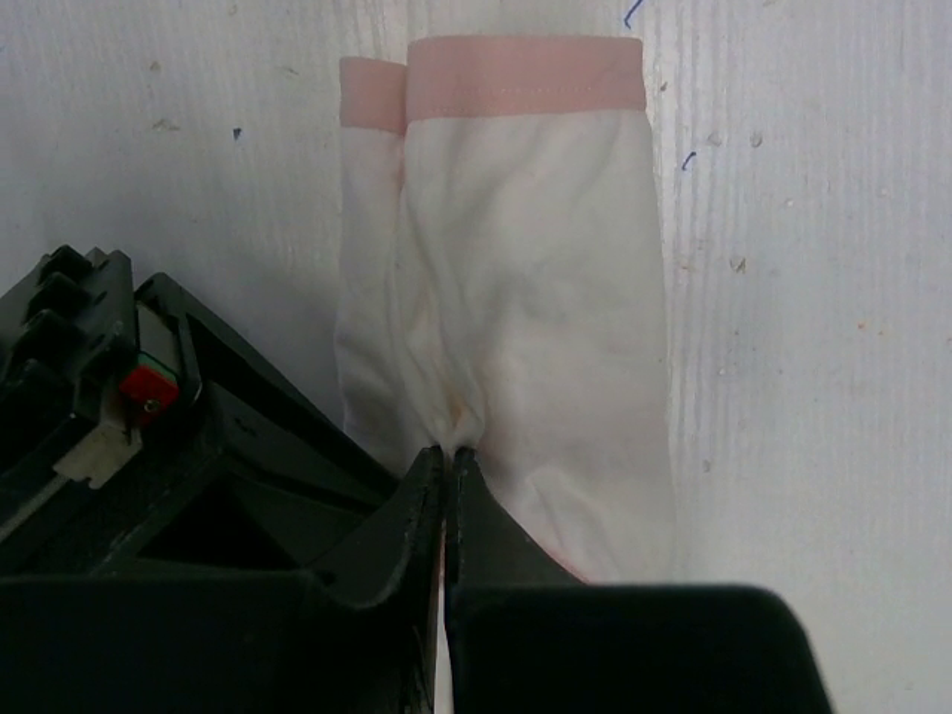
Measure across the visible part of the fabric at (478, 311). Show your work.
Physical span ≈ 8.8 cm
Edge pixels: (340, 317), (662, 304)
Span in pixels = sqrt((662 - 340)^2 + (317 - 304)^2) = 322 px
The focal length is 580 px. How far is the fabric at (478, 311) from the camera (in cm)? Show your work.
Distance = focal length * physical span / span in pixels = 580 * 8.8 / 322 = 15.9 cm
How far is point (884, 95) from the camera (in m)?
0.146
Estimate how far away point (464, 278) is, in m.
0.154
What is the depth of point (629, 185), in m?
0.153
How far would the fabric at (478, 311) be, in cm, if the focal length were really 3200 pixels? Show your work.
Distance = focal length * physical span / span in pixels = 3200 * 8.8 / 322 = 87.5 cm
